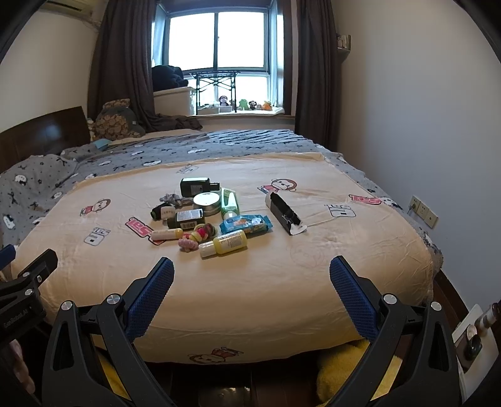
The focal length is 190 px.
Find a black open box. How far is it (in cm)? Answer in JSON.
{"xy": [285, 213], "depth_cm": 37.3}
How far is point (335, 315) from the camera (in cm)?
25.0
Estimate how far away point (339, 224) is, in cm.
38.1
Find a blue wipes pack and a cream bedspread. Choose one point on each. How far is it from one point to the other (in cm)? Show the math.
Blue wipes pack: pixel (246, 224), depth ≈ 35.8 cm
Cream bedspread: pixel (313, 266), depth ≈ 29.2 cm
Offset in the image plane ≈ 12.8 cm
Depth offset = 35.8 - 29.2 = 6.6 cm
Total distance = √(offset in the image plane² + depth offset²) = √(12.8² + 6.6²) = 14.4 cm
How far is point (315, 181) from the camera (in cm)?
58.3
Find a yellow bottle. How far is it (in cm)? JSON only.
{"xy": [223, 243], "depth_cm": 31.4}
